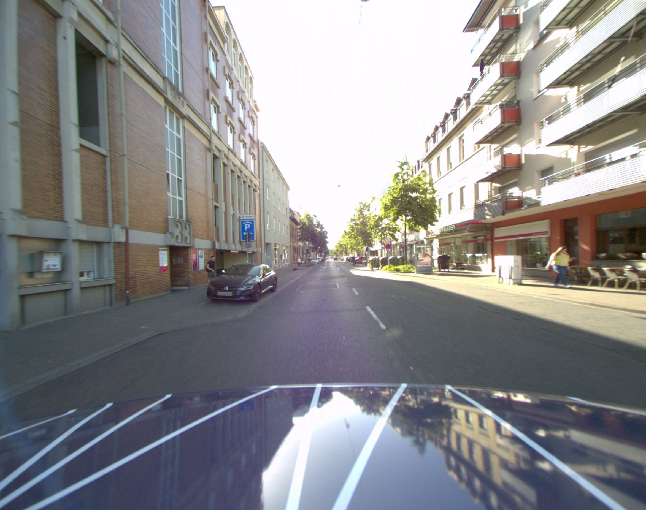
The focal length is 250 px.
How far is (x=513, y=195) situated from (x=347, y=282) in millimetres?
12483

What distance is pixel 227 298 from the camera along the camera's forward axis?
28.6ft

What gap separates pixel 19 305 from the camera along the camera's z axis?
5.57 meters

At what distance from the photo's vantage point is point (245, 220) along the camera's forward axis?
18.5 meters

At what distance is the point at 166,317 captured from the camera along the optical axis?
742 centimetres

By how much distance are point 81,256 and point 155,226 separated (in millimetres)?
2911

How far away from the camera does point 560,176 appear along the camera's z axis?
1307 cm

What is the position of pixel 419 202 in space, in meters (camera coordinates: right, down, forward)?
(8.86, -4.80, 23.42)

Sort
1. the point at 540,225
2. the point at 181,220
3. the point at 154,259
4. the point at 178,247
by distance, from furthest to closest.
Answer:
the point at 540,225, the point at 181,220, the point at 178,247, the point at 154,259

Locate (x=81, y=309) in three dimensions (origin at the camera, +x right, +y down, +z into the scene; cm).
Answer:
(-681, 153, 696)

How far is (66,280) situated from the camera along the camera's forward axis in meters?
6.47

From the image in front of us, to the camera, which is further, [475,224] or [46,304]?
[475,224]

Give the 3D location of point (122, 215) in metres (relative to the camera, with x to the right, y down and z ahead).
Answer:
(-6.51, -1.27, 8.06)

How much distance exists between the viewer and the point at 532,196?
49.0ft

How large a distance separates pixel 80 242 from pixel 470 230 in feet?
71.8

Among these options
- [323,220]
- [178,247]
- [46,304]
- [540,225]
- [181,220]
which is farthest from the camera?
[323,220]

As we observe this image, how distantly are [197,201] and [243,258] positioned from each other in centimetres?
1175

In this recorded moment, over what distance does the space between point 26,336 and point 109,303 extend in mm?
2357

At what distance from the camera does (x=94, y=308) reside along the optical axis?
7331 millimetres

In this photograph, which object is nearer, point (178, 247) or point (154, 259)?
point (154, 259)

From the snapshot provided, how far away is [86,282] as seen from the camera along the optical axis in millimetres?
7448

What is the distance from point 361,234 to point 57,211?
4269cm

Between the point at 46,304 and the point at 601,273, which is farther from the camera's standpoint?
the point at 601,273
